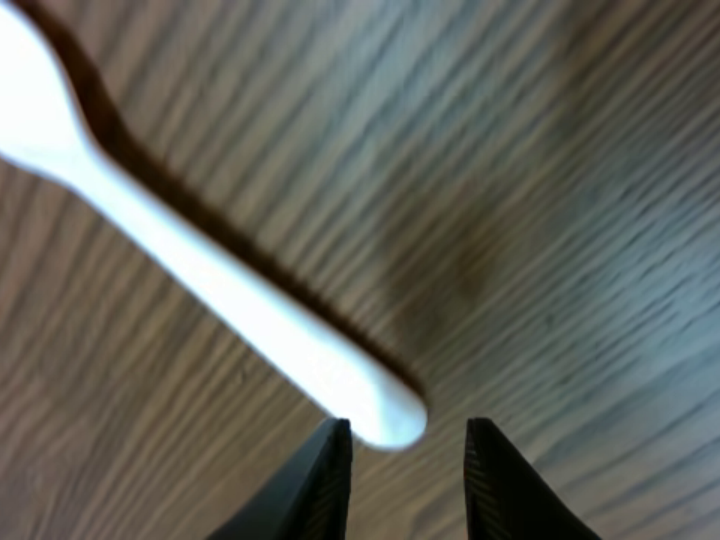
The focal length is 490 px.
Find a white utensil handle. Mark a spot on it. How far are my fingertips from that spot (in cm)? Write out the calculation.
Where the fingertips would meet: pixel (398, 446), depth ≈ 9.5 cm
White utensil handle: pixel (329, 366), depth ≈ 12.7 cm
Ahead = object depth - fingertip depth = 12.7 - 9.5 = 3.2 cm
Right of the fingertips ≈ -1.8 cm
Down from the fingertips ≈ -0.9 cm
Straight-line distance = √(ahead² + right² + down²) = √(3.2² + (-1.8)² + (-0.9)²) = 3.8 cm
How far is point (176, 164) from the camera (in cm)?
11.5
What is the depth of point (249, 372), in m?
0.140
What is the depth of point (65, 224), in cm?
12.9
